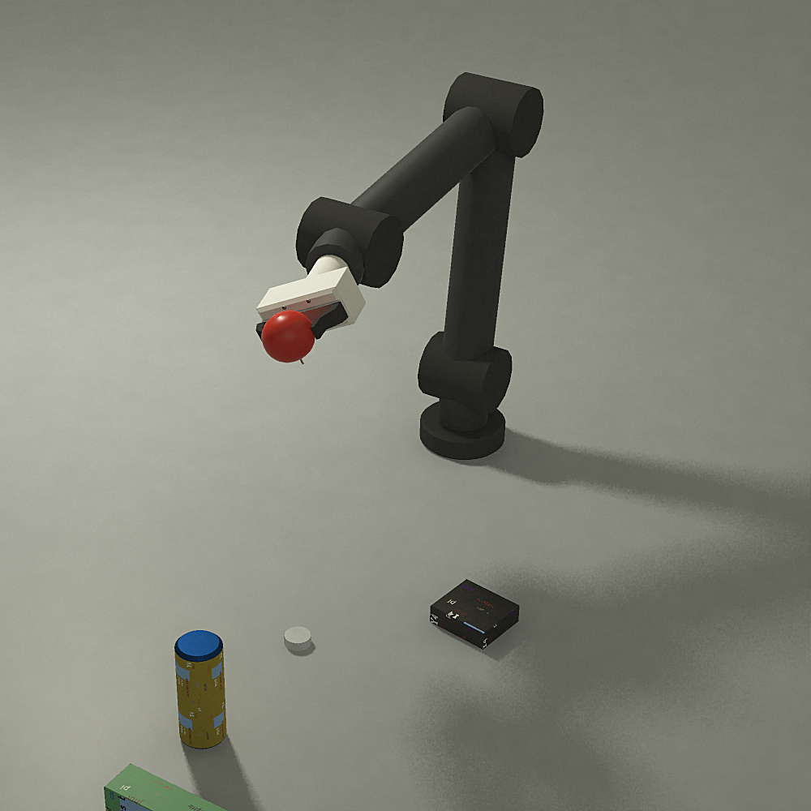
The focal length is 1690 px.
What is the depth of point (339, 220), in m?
2.110
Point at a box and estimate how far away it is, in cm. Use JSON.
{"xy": [474, 613], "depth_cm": 208.5}
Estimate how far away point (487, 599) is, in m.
2.109
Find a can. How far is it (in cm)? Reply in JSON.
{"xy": [200, 688], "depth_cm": 185.4}
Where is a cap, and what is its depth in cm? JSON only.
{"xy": [298, 638], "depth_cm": 205.7}
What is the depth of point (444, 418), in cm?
243.9
